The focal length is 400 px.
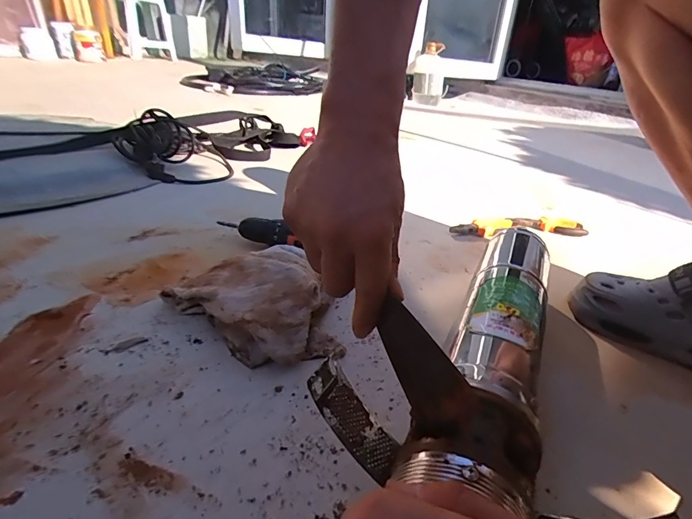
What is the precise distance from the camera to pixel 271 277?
458 millimetres

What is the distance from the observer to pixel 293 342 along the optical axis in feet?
1.32

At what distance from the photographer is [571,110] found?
6.568 feet

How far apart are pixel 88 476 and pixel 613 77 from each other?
2601 mm

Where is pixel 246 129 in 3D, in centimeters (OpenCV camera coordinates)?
(-27.8, -37.5, 117.9)

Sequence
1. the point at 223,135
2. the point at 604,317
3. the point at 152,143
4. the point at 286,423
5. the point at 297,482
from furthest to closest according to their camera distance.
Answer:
the point at 223,135
the point at 152,143
the point at 604,317
the point at 286,423
the point at 297,482

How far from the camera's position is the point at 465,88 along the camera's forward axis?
235.7 cm

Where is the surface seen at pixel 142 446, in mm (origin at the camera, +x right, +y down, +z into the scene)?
(-159, 149, 335)

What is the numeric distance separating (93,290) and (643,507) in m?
0.60

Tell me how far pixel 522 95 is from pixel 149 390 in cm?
241.9

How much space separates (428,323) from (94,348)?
361mm

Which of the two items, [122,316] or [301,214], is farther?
[122,316]

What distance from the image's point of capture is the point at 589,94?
6.449 feet

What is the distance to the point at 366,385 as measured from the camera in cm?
39.6

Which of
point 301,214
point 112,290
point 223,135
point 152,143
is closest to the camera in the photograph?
point 301,214

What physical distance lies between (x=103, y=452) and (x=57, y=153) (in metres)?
0.76

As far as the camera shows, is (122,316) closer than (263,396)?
No

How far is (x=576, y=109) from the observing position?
198.6cm

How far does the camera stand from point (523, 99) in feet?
7.11

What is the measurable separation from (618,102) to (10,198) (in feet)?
7.77

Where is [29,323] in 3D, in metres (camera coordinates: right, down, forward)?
(-0.327, 0.067, 0.457)

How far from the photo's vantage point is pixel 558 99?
6.780 ft
